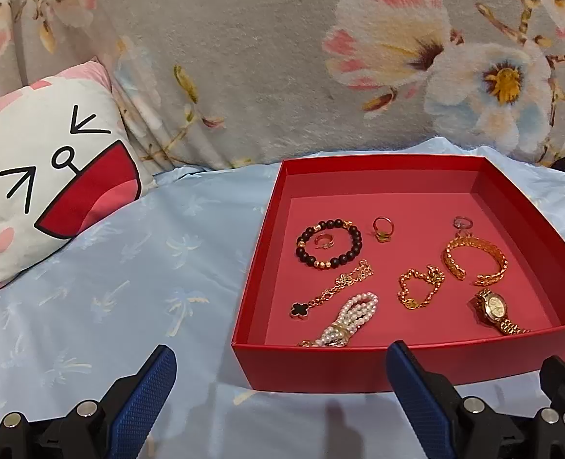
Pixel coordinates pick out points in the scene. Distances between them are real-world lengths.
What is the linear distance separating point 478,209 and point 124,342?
1.219 ft

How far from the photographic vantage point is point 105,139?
39.4 cm

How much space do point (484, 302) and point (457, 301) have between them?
2.4cm

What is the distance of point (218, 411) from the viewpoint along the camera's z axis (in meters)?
0.15

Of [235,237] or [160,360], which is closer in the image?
[160,360]

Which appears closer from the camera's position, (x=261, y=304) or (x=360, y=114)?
(x=261, y=304)

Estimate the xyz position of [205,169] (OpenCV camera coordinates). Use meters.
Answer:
(-0.135, -0.109, 0.512)

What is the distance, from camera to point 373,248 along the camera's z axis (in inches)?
10.05

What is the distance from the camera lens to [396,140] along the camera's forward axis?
0.42 metres

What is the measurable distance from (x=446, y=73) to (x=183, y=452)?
489 mm

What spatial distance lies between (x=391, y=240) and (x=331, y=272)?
70mm

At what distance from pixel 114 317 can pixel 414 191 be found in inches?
13.36

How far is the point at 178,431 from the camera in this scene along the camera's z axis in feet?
0.44

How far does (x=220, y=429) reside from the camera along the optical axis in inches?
5.33

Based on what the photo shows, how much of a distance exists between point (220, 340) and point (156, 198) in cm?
26.8

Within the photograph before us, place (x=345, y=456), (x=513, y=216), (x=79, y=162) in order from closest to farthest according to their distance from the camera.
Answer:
(x=345, y=456)
(x=513, y=216)
(x=79, y=162)

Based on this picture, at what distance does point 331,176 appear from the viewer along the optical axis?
0.33 m

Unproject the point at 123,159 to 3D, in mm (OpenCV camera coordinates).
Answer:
(-249, -117, 417)

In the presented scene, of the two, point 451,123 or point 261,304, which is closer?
point 261,304

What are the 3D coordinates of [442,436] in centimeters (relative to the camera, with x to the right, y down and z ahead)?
(4.3, 5.3, 5.6)

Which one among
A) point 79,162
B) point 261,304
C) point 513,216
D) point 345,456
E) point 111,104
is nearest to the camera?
point 345,456

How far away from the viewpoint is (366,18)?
311mm

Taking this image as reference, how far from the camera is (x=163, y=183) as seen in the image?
0.50m
